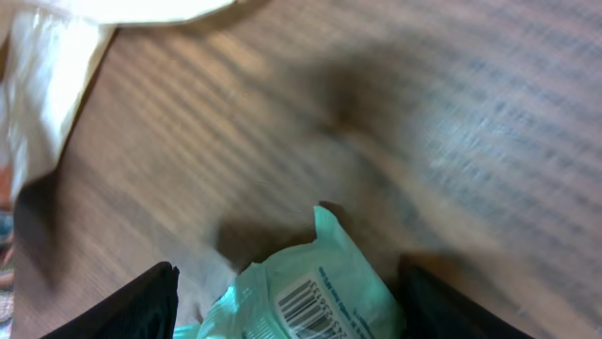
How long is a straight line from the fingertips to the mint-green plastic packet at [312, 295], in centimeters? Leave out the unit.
0.9
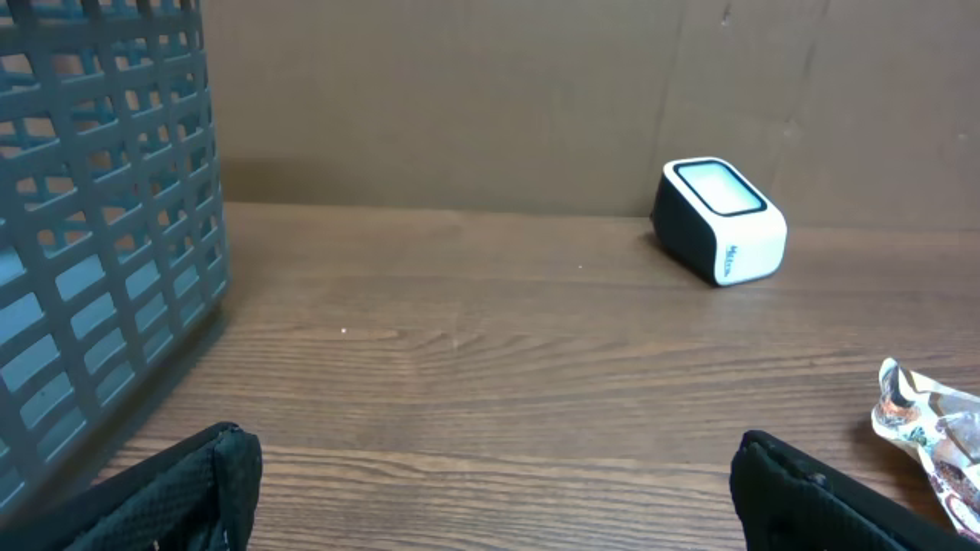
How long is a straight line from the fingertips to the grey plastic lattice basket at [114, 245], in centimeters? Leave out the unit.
25.5
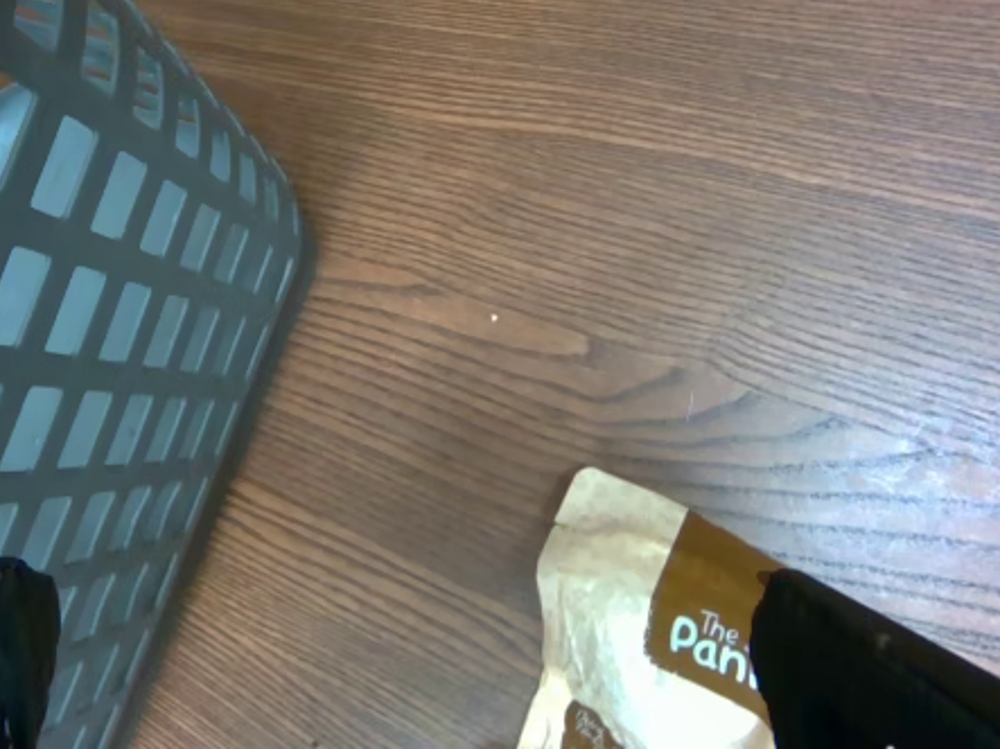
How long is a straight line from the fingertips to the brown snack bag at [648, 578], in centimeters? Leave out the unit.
19.6
